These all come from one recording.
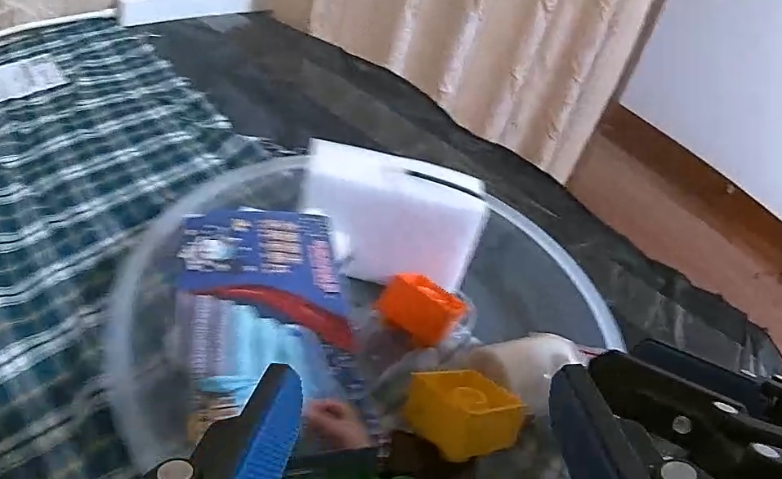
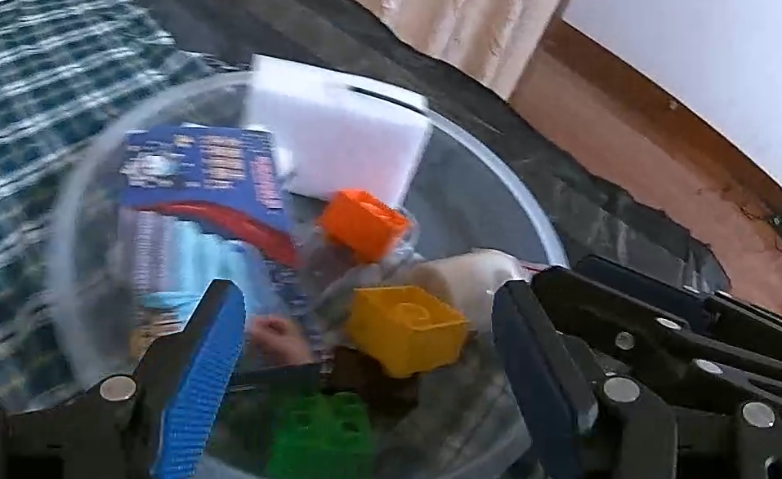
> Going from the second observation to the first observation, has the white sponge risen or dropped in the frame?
Dropped
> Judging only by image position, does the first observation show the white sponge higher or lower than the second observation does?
Lower
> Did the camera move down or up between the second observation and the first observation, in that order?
Up
